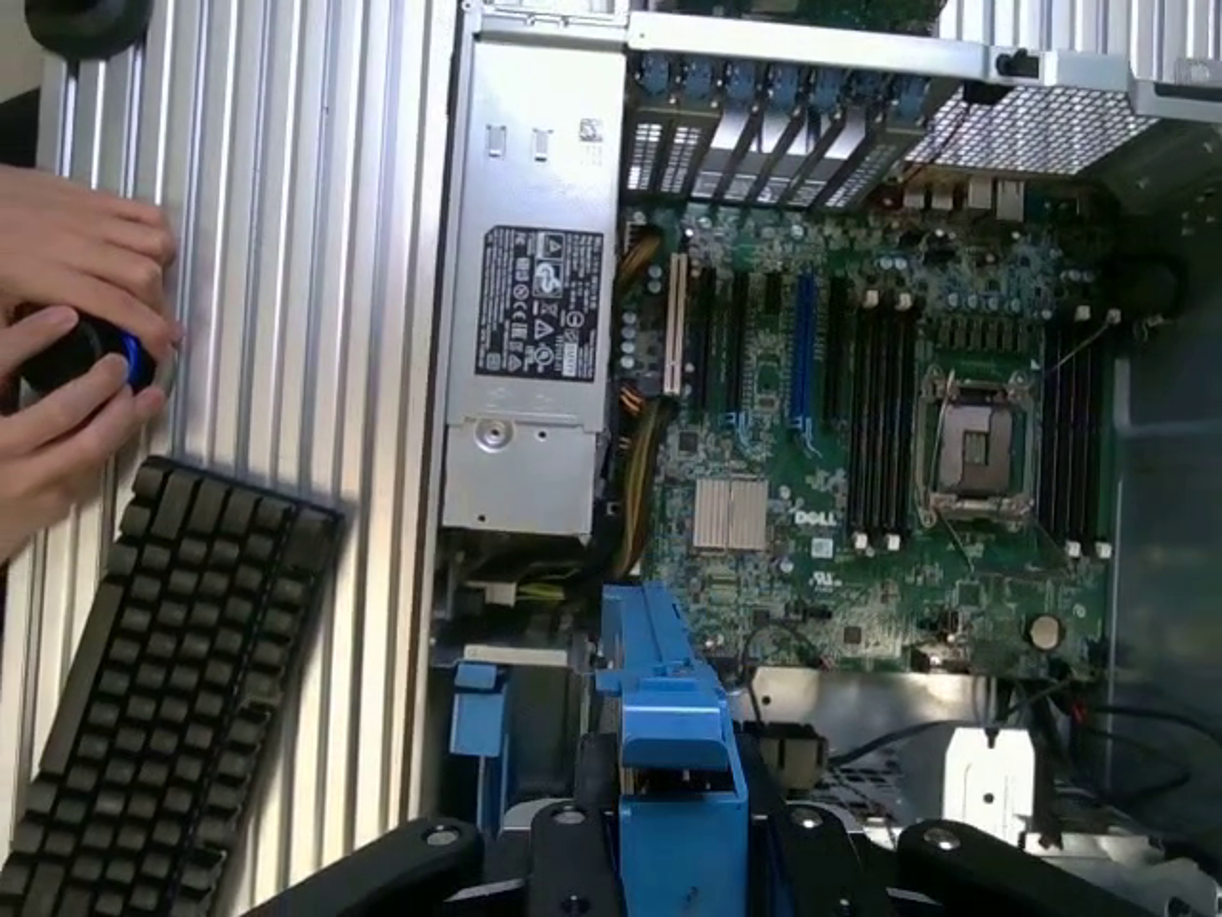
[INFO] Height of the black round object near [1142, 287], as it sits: 5.7cm
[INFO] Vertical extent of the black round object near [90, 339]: 4.8cm
